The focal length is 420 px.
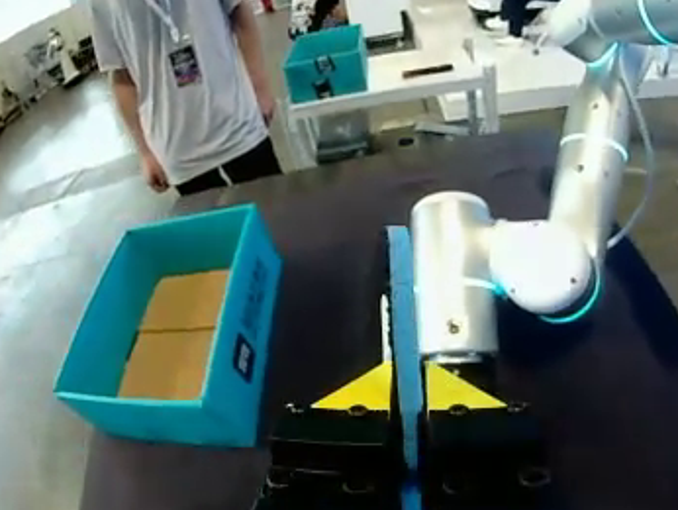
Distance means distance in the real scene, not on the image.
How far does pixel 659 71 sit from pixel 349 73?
8.271 ft

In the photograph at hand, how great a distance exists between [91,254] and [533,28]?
402.5cm

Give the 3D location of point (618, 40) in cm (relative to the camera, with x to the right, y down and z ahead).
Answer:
(36.2, -28.0, 40.0)

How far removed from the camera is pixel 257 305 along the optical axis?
25.45 inches

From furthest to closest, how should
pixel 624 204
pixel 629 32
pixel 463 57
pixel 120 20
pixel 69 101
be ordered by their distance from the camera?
1. pixel 69 101
2. pixel 624 204
3. pixel 463 57
4. pixel 120 20
5. pixel 629 32

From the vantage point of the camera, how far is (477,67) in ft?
4.477

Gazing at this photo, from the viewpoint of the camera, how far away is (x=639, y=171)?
5.639 feet

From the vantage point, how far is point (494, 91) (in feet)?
4.400

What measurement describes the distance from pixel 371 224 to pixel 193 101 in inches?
25.40

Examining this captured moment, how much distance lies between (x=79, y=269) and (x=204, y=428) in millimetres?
2403

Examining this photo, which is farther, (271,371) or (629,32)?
(271,371)

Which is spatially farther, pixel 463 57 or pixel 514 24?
pixel 514 24

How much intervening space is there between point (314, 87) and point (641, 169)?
175.0cm

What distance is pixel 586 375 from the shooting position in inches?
18.60

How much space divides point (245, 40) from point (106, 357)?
0.914 m

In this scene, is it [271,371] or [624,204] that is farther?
[624,204]

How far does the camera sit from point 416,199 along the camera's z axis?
0.828 metres

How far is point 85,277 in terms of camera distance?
2.259m

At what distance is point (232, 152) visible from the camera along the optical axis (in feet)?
3.805

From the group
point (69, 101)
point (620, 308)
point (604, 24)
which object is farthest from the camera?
point (69, 101)

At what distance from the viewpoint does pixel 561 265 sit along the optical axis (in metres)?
0.373

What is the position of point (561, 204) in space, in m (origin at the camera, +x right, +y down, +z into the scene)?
(0.272, -0.057, 0.454)

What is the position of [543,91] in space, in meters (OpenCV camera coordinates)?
(1.336, -1.074, 2.342)
